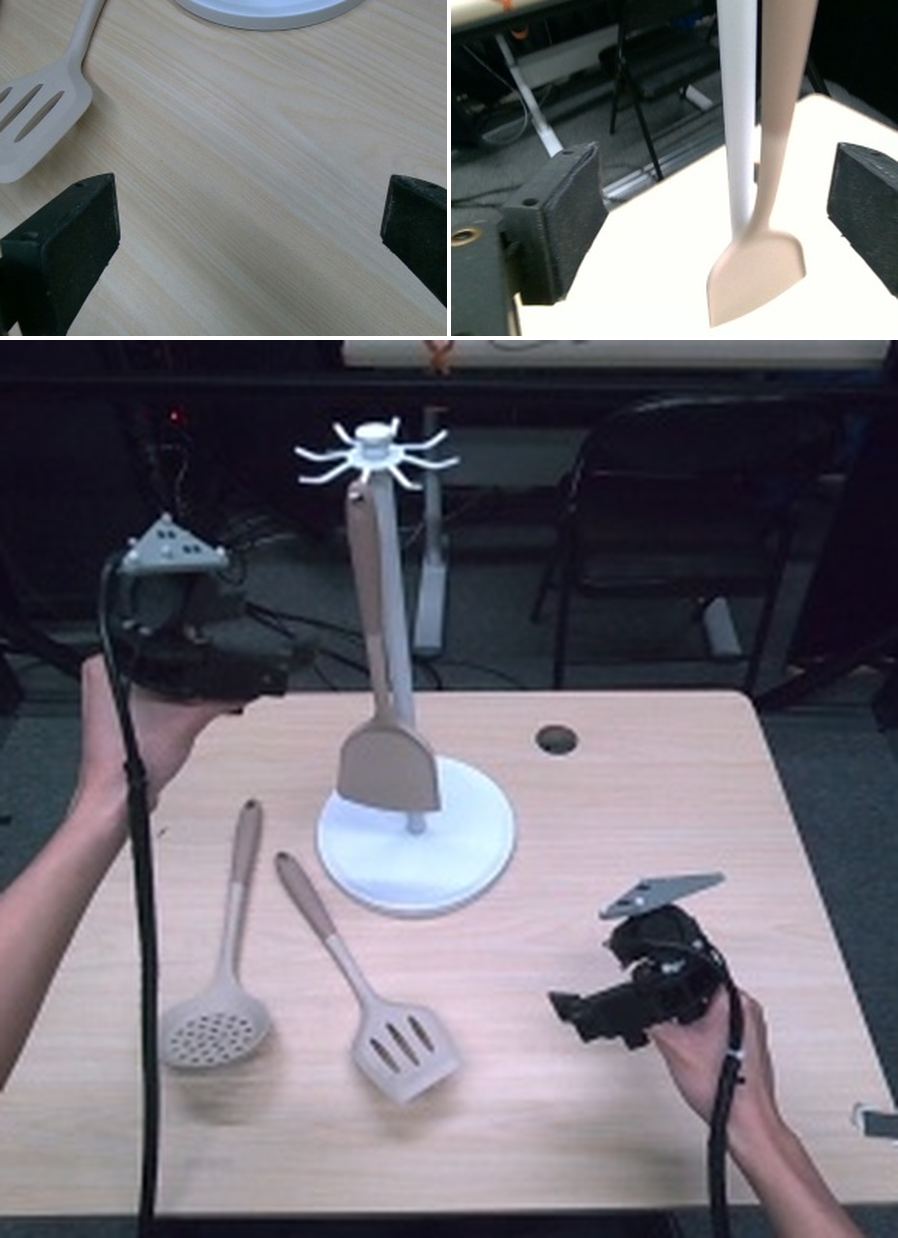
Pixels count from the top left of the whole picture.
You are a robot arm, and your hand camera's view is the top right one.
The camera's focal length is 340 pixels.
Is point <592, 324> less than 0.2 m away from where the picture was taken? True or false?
False.
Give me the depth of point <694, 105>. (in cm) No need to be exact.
177 cm.
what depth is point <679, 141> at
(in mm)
1590 mm.
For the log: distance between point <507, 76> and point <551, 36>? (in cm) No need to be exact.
32 cm.
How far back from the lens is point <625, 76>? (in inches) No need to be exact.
46 in.
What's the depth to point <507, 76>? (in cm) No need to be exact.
170 cm.
